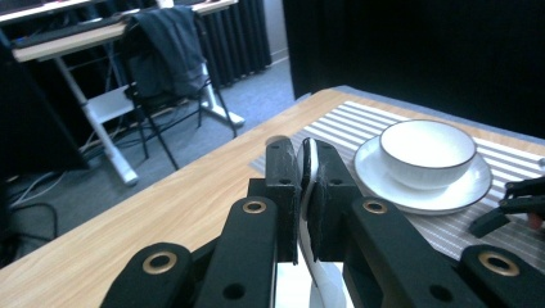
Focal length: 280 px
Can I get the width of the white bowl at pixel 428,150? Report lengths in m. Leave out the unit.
0.109
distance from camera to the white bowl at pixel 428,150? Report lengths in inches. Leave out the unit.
16.0
